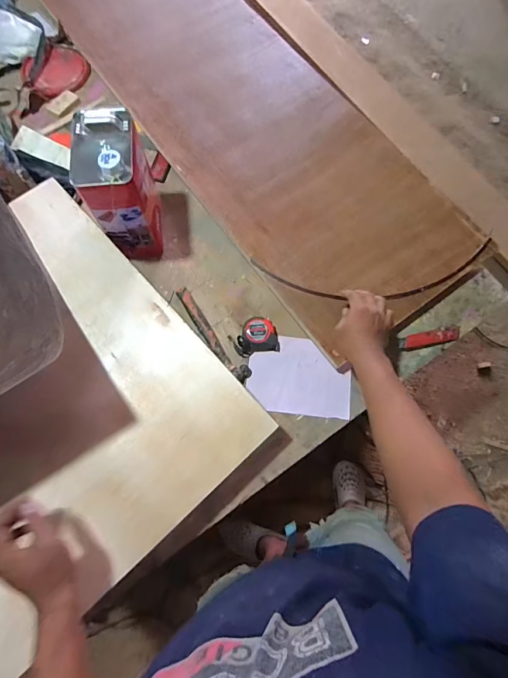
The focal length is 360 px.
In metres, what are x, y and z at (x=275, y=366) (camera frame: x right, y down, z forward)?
(0.046, 0.057, 0.756)

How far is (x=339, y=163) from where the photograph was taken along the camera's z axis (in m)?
0.89

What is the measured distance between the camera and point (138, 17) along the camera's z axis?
1.08 metres

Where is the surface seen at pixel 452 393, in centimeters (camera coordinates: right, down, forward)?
(92.0, 25.1, 166.0)

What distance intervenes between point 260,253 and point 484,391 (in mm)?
1401

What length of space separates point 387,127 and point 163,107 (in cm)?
151.0

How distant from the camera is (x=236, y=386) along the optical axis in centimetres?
65.1

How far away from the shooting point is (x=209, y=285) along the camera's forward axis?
0.81m

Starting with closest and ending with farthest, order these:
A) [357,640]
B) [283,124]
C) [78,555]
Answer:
[357,640] → [78,555] → [283,124]

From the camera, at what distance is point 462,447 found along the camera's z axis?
154.9 cm

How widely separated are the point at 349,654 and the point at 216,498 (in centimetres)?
43.1

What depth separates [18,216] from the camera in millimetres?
728

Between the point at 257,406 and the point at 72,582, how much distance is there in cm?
35.7

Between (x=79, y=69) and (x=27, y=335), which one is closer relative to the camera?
(x=27, y=335)

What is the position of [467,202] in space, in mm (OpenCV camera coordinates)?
(1224, -779, 2052)

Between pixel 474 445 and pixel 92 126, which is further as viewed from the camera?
pixel 474 445

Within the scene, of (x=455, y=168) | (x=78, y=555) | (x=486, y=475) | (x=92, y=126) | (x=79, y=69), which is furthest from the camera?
(x=455, y=168)

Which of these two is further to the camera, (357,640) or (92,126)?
(92,126)

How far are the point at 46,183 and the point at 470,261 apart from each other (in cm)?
93.0

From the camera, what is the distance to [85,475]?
0.60 m

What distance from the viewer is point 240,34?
1.03 metres

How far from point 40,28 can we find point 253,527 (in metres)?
1.74

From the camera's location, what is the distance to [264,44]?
102.3cm
